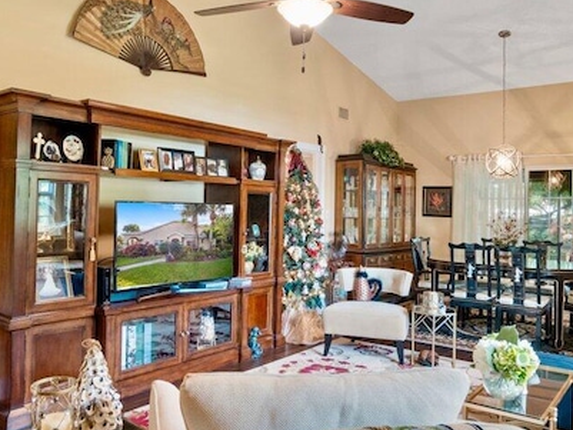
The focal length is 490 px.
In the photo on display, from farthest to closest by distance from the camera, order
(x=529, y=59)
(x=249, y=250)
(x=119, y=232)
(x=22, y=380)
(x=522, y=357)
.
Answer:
(x=529, y=59) > (x=249, y=250) > (x=119, y=232) > (x=22, y=380) > (x=522, y=357)

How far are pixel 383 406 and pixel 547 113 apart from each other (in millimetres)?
6658

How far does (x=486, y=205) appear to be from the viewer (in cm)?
728

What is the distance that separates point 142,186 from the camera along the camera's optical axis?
14.3ft

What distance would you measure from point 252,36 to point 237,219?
2127mm

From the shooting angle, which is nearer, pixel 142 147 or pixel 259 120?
pixel 142 147

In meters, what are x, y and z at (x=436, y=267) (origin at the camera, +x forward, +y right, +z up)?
(5.66, 1.73, -0.61)

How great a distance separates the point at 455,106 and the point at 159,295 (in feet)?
18.2

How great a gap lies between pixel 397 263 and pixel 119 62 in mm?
4849

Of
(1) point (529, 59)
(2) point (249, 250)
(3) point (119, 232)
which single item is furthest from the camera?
(1) point (529, 59)

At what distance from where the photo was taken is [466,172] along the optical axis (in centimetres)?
742

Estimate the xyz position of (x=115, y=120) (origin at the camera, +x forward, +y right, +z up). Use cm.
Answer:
(364, -125, 69)

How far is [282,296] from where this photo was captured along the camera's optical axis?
17.1ft

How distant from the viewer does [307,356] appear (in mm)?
4728

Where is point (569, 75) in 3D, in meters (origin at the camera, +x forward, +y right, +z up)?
(6.43, 3.70, 1.83)

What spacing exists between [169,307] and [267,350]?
137 cm

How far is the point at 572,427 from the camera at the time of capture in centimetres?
286

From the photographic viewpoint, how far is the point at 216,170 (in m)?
4.64

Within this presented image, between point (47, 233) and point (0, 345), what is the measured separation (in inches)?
30.4

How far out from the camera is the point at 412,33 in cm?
593

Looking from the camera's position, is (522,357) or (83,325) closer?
(522,357)

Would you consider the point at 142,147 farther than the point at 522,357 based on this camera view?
Yes

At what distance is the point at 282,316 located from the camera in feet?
17.4
